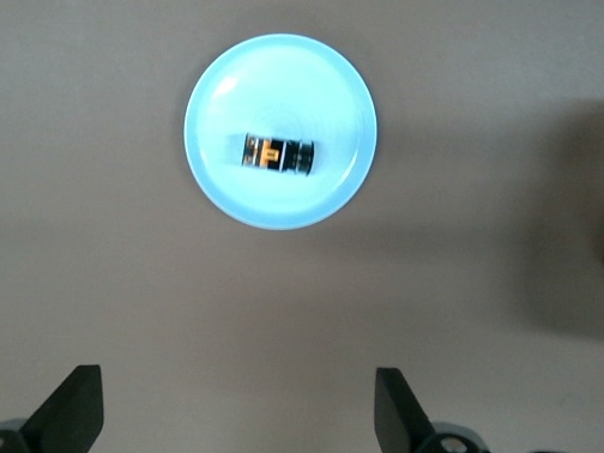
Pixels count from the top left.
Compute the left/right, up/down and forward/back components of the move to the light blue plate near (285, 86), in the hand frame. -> 0.027 m right, then 0.163 m up, then 0.300 m forward
